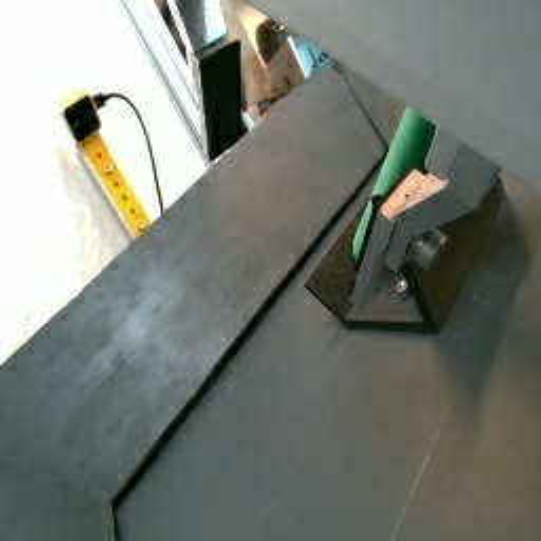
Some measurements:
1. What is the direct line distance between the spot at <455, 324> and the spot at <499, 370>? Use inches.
approx. 1.6 in
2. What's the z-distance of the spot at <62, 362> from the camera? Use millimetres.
approx. 380 mm
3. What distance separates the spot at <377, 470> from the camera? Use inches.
approx. 6.5 in
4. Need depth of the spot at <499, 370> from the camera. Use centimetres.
approx. 15.7 cm
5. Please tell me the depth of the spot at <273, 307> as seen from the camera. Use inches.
approx. 15.8 in
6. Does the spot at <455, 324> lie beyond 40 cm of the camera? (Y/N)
N
